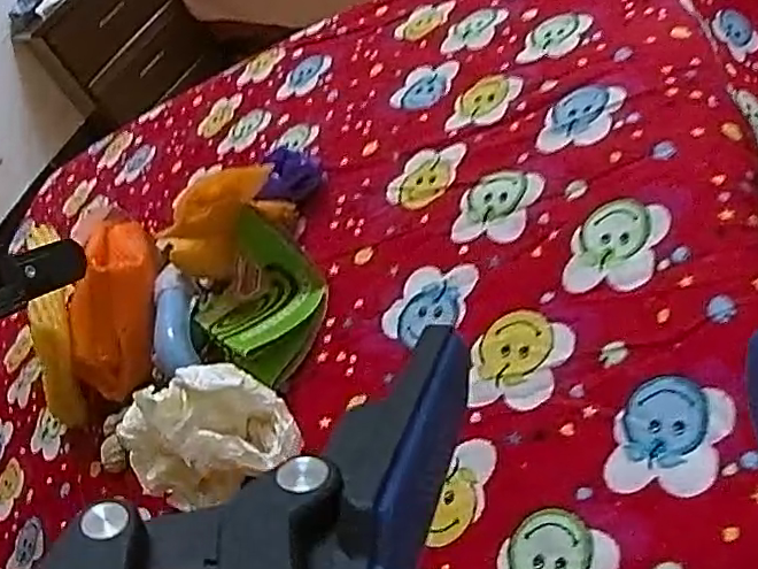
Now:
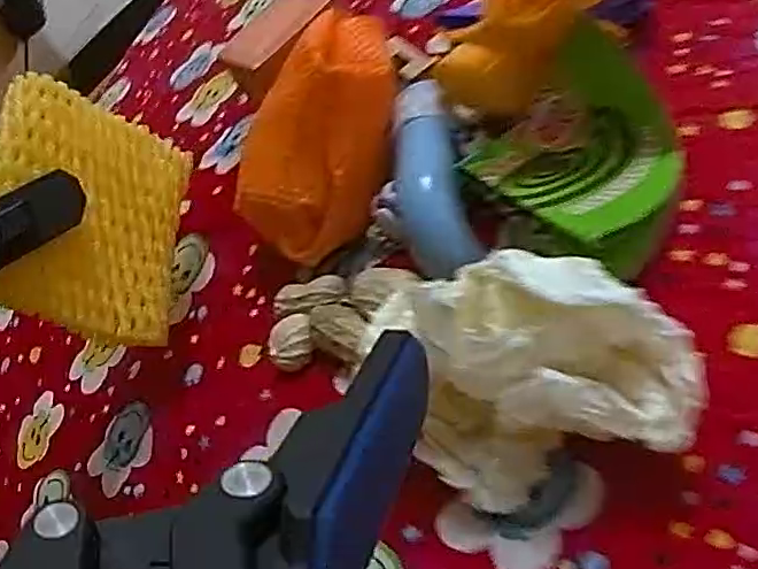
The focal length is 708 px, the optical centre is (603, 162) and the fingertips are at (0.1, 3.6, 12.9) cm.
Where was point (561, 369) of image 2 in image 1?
[212, 429]
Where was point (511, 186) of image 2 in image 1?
[216, 328]
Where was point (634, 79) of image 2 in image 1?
[281, 242]
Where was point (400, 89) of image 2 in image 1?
[158, 271]
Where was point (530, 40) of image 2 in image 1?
[213, 228]
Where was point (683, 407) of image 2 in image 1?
[286, 447]
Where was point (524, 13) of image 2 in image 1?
[198, 212]
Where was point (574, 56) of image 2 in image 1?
[246, 233]
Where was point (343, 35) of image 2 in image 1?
[114, 240]
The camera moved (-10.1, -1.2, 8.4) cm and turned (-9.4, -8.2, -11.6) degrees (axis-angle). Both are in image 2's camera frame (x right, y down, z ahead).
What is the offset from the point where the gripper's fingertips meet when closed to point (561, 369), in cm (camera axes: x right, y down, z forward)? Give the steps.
Match in image 1: (212, 429)
Lens distortion: too large to triangulate
Depth by eye ≈ 13.8 cm
Right of the camera ≈ -0.8 cm
Down from the camera ≈ 4.2 cm
From the fingertips = (right, down, depth) − fingertips = (-0.8, 4.2, 13.8) − (0.1, 3.6, 12.9) = (-0.9, 0.6, 0.9) cm
Would the fingertips close on that exact spot? maybe
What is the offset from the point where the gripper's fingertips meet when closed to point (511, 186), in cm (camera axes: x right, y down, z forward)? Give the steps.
Match in image 1: (216, 328)
Lens distortion: too large to triangulate
Depth by eye ≈ 19.2 cm
Right of the camera = (x − centre x) × depth ÷ focal length = (511 − 603) × 19.2 ÷ 708 = -2.5 cm
Down from the camera = (y − centre y) × depth ÷ focal length = (186 − 162) × 19.2 ÷ 708 = 0.7 cm
From the fingertips = (right, down, depth) − fingertips = (-2.5, 0.7, 19.2) − (0.1, 3.6, 12.9) = (-2.6, -2.9, 6.3) cm
Would the fingertips close on that exact spot? no
